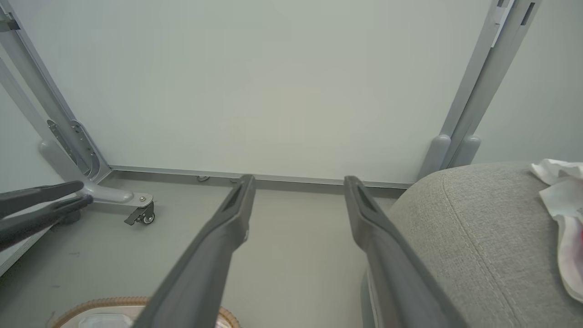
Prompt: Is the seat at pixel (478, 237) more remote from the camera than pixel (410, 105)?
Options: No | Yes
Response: No

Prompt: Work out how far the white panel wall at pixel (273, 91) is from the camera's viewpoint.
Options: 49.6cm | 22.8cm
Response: 49.6cm

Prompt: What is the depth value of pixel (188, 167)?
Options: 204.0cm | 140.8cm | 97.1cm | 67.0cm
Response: 67.0cm

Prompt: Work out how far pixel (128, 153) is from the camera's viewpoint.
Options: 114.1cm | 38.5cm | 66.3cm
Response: 66.3cm

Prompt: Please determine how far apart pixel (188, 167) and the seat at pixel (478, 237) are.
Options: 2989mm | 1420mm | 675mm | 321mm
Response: 675mm

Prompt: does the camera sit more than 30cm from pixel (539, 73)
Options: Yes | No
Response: Yes

